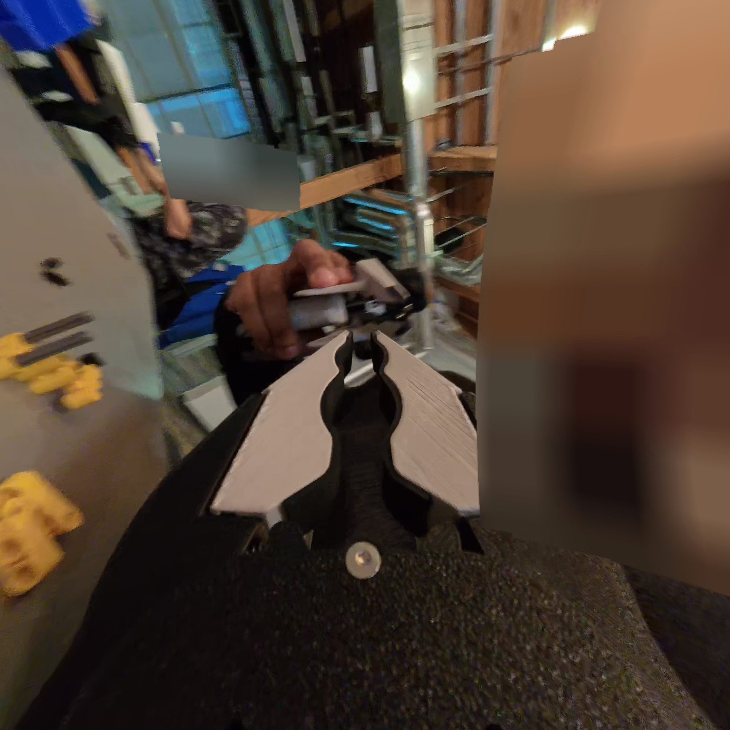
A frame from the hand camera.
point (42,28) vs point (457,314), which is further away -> Point (457,314), it's more distant.
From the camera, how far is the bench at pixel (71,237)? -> Roughly 0.26 m.
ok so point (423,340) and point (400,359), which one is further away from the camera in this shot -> Point (423,340), it's more distant.
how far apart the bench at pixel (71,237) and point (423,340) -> Estimated: 3.09 m.
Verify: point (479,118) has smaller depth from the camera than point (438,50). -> Nope.
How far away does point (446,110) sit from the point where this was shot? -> 2.81 m.
